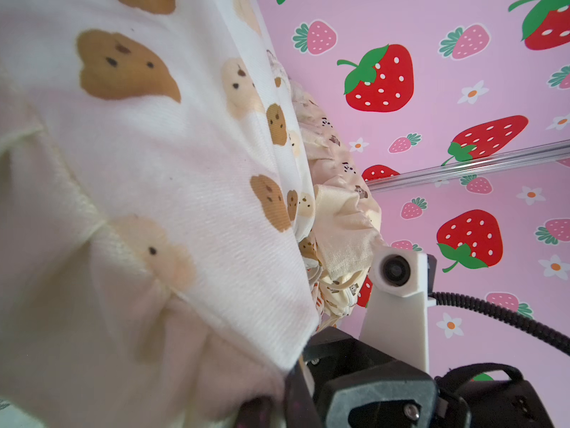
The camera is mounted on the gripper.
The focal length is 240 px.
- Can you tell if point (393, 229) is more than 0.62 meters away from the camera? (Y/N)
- Y.
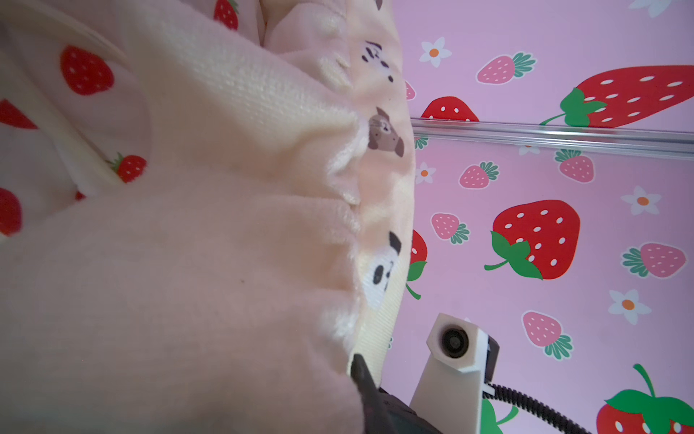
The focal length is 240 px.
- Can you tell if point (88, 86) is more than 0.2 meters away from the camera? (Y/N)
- N.
